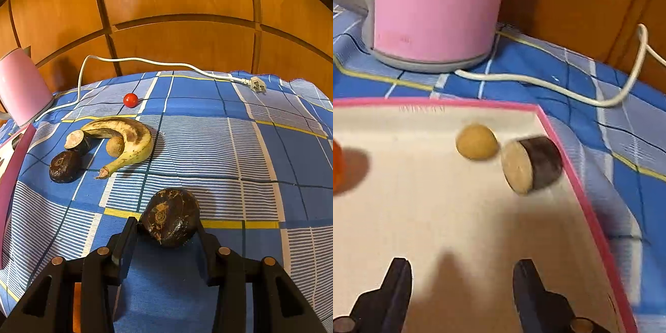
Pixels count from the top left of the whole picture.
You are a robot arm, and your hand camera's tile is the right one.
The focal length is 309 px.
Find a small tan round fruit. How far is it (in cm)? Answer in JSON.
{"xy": [477, 142], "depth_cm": 20.6}
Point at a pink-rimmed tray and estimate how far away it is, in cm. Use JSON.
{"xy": [413, 109], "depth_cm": 21.4}
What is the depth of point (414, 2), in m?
0.232
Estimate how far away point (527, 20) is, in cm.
40.2
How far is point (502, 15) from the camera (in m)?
0.405
